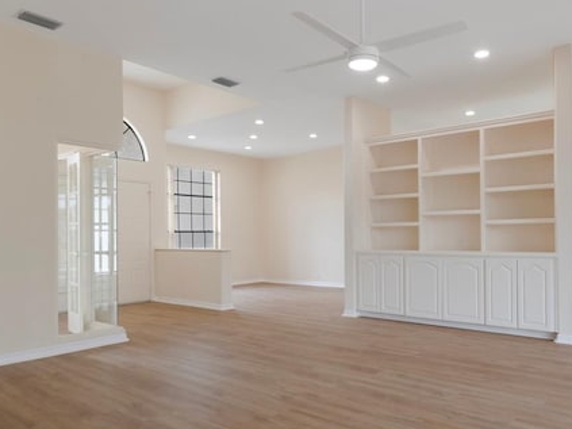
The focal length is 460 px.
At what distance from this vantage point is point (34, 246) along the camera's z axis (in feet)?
15.1

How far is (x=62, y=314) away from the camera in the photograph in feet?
16.4

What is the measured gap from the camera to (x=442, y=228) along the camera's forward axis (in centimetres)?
624

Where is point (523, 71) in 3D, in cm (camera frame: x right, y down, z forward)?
(288, -173, 535)

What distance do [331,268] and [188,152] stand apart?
4.13m

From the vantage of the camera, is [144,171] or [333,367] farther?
[144,171]

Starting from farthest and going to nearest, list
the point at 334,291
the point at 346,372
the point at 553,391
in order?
1. the point at 334,291
2. the point at 346,372
3. the point at 553,391

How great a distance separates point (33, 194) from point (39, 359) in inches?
61.9

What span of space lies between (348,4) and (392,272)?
3.47 m

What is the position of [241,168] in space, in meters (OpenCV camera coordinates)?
(-1.07, -1.12, 11.53)

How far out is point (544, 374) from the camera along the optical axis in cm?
351

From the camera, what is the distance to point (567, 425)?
252 cm

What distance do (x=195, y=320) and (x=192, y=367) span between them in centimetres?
248

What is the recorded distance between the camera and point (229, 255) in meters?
7.49

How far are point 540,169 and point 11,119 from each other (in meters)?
5.80

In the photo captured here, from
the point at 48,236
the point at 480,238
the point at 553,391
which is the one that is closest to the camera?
the point at 553,391

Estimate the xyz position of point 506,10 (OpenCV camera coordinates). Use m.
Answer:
(1.93, -1.78, 3.92)

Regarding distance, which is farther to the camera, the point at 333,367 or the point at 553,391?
the point at 333,367

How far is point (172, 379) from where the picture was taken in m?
3.75

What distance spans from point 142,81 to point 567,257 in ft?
23.9

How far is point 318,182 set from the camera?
35.5 ft

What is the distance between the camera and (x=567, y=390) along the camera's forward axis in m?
3.12

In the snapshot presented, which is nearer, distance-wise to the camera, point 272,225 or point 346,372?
point 346,372
